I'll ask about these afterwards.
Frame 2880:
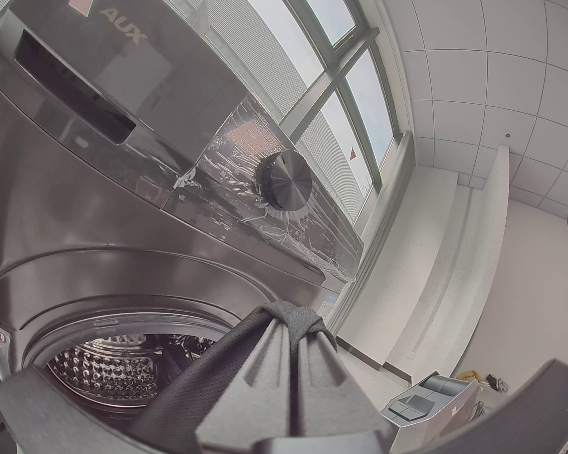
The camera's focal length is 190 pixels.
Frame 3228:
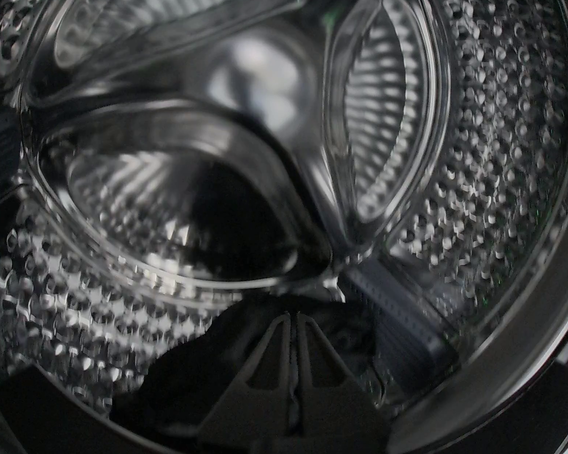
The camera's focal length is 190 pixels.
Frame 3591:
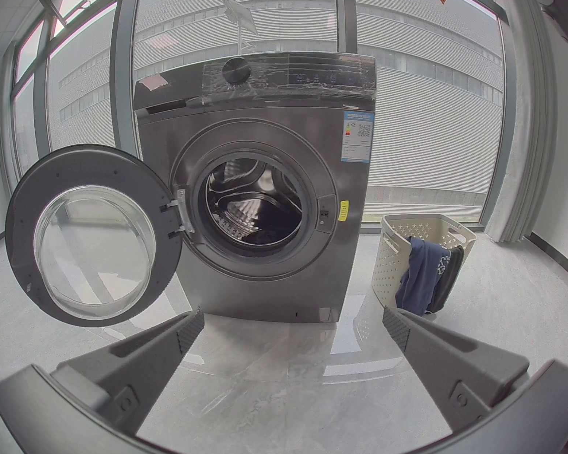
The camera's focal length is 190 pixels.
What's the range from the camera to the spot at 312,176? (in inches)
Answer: Approx. 16.8 inches.
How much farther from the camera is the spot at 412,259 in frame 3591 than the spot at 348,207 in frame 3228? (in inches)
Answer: 11.6 inches.
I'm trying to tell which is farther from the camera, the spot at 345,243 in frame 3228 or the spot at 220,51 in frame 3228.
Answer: The spot at 345,243 in frame 3228.
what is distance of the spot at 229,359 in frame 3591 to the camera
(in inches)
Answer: Approx. 22.2 inches.
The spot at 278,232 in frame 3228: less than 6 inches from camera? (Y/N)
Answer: N.
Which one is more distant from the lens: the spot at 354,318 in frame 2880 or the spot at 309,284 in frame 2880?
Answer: The spot at 354,318 in frame 2880.
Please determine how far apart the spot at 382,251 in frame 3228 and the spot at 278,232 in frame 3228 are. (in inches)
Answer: Approx. 6.1 inches.
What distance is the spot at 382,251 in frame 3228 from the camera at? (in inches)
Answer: Approx. 10.0 inches.
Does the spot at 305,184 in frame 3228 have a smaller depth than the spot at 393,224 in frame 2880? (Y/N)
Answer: Y.
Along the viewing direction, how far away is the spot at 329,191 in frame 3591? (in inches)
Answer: Approx. 17.2 inches.
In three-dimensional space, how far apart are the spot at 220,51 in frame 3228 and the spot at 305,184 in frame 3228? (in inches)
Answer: Approx. 5.2 inches.
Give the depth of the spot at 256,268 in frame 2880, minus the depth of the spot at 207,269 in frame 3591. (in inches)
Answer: -15.1 inches.
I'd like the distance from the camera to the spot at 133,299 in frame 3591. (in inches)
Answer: Approx. 13.5 inches.
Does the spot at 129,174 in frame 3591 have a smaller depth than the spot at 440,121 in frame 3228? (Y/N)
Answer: N.
